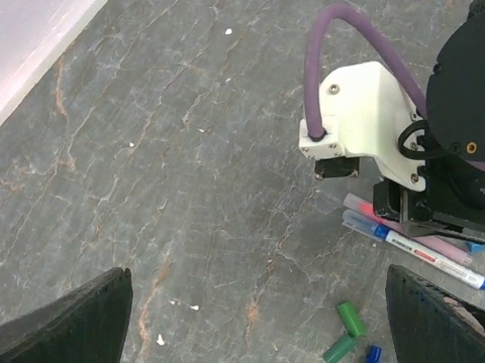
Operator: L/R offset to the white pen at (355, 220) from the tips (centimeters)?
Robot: right 8.7
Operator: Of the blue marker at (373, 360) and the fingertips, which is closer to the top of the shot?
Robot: the fingertips
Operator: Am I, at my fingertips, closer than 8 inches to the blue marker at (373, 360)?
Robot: no
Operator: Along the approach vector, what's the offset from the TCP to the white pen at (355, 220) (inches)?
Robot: 6.8
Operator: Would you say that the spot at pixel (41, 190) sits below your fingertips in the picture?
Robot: no
